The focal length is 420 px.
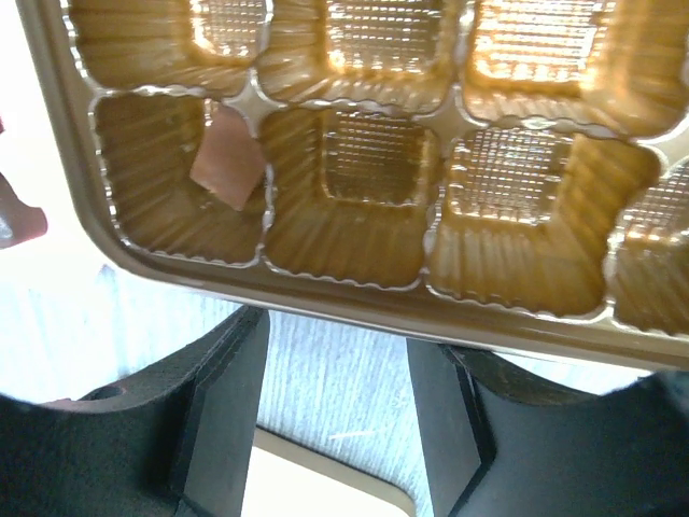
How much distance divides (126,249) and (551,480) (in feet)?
0.340

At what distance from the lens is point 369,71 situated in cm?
10.3

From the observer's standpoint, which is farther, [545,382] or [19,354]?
[19,354]

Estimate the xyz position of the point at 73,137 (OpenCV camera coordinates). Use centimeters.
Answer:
(-6.2, -2.8, 9.5)

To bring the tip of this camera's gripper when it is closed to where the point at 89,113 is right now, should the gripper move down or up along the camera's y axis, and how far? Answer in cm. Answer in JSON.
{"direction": "up", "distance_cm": 5.1}

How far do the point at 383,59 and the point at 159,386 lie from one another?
0.087 meters

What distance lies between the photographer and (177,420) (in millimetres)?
69

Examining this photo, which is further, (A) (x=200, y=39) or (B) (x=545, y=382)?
(A) (x=200, y=39)

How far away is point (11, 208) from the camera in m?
0.171

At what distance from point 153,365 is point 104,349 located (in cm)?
15.9

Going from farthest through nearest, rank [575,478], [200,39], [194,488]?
[200,39]
[194,488]
[575,478]

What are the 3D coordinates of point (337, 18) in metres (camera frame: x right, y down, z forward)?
(-0.002, -0.059, 0.102)

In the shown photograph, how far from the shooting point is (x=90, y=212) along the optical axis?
10.2cm

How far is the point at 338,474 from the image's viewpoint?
0.222 meters

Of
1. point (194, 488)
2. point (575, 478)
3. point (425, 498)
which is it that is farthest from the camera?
point (425, 498)

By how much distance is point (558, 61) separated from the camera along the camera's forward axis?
0.314 feet

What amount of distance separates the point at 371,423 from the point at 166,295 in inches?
4.53

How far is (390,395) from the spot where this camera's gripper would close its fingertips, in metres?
0.067

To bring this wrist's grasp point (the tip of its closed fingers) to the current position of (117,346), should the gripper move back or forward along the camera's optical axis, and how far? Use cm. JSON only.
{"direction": "forward", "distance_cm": 6.9}

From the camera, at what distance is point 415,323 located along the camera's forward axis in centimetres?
10.2

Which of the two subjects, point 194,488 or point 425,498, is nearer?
point 194,488

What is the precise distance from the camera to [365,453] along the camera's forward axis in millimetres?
218

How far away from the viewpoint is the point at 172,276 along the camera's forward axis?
4.19 inches

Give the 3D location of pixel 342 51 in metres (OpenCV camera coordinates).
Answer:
(-0.001, -0.052, 0.104)

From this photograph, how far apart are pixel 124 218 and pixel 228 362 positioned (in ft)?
0.147

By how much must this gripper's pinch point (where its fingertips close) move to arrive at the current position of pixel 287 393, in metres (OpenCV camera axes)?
(-0.025, 0.047, 0.059)

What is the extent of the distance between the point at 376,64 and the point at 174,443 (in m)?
0.092
